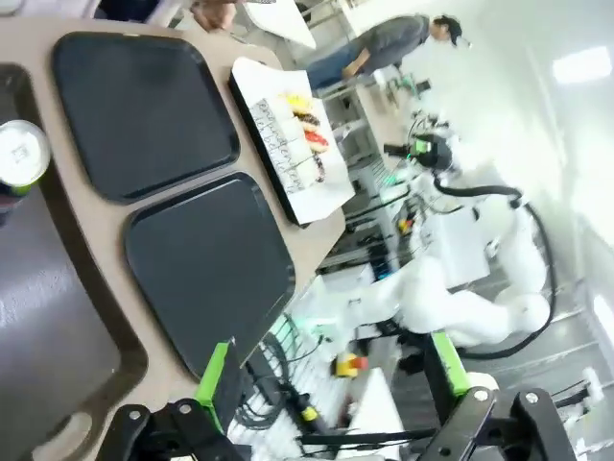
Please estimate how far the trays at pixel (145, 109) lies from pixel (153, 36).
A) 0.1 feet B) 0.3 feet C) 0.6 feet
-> C
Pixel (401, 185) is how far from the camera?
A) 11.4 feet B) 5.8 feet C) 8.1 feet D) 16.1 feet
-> C
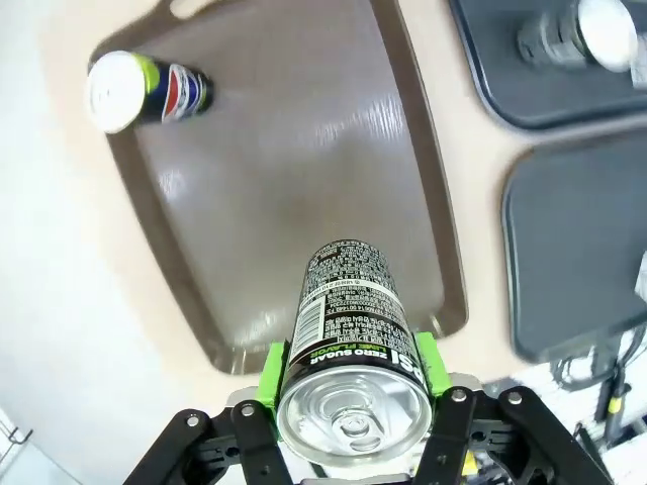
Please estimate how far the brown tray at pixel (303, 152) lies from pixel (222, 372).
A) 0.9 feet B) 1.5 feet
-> A
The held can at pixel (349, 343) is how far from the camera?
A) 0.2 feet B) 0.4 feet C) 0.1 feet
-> B
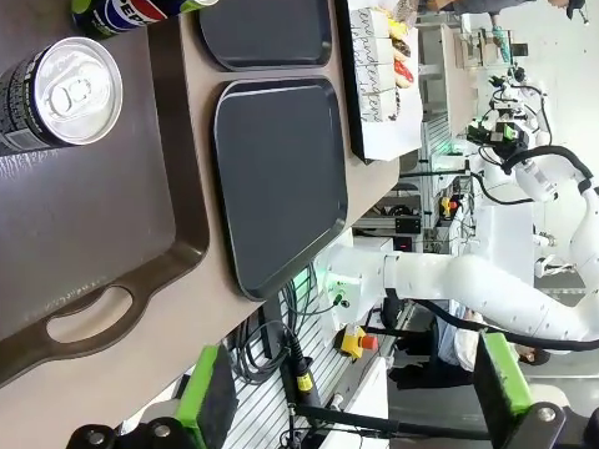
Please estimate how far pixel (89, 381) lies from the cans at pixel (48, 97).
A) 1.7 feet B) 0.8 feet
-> B
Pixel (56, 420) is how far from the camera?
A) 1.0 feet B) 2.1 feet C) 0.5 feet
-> A
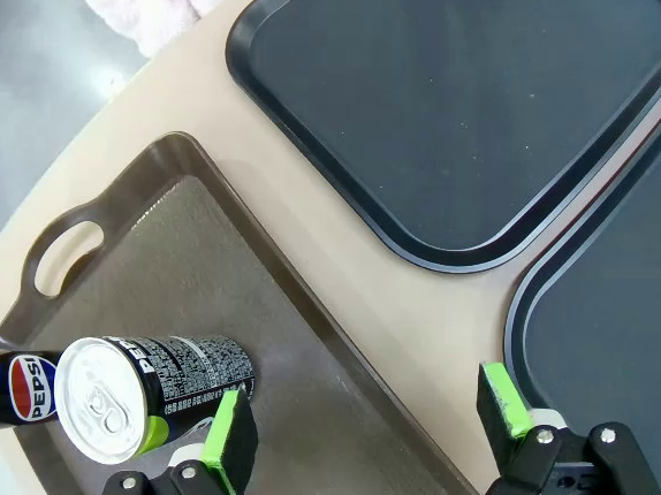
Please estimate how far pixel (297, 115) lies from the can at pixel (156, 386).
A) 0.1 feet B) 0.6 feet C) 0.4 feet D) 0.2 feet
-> B
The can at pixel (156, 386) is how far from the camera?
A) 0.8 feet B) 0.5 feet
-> B
